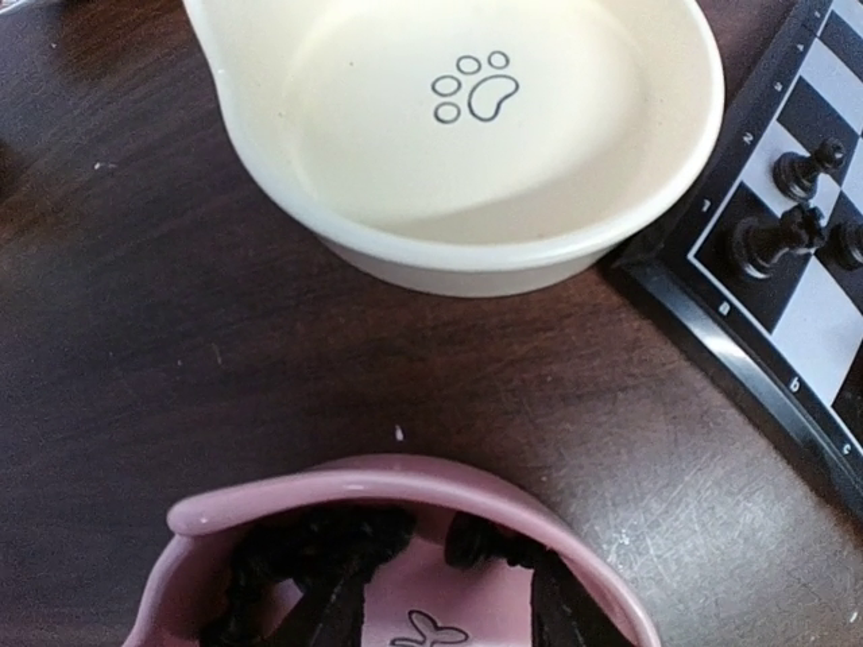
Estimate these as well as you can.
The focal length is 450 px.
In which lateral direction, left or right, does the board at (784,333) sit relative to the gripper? Right.
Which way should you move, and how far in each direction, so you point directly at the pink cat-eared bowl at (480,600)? 0.8 cm to the right, then 1.9 cm down.
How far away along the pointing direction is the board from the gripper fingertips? 3.0 cm.
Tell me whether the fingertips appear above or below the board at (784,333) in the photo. Below.
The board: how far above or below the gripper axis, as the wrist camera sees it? 4.6 cm up.
